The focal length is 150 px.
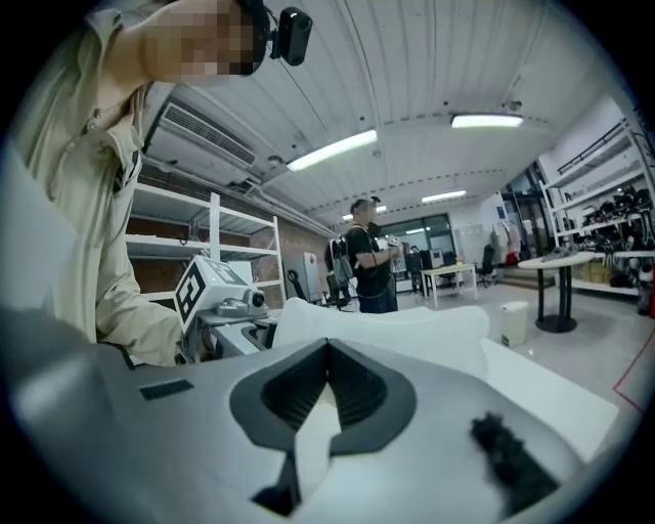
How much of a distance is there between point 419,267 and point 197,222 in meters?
4.724

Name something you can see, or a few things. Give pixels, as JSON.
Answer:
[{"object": "block", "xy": [209, 286]}]

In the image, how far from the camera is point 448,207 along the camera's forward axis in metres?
4.080

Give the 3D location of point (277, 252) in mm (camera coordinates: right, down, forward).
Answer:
(-720, -137, 2100)

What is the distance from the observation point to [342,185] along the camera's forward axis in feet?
10.311

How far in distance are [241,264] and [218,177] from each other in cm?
130.7

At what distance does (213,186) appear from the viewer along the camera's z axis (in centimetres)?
176.5

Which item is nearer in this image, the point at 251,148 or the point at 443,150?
the point at 251,148

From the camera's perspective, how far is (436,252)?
319.2cm

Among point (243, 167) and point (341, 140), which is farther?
point (243, 167)

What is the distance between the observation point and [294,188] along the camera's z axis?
2.967 meters

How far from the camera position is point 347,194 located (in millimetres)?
3561

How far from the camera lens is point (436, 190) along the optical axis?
3.267 m

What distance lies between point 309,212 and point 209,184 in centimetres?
263.8

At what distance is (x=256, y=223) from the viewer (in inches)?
76.37

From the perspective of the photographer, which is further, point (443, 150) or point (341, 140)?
point (443, 150)

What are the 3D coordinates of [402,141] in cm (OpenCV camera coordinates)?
(115.7, -189.7, 193.6)

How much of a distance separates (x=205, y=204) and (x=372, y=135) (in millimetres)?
1901
